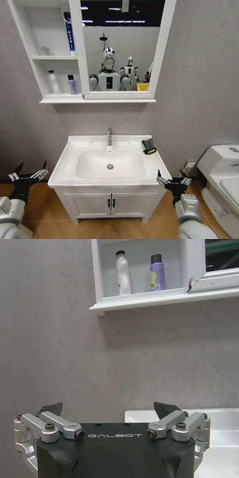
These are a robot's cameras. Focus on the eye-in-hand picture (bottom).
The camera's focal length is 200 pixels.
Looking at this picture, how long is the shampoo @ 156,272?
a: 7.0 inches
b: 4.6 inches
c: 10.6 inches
b
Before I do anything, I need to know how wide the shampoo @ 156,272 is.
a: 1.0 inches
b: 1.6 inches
b
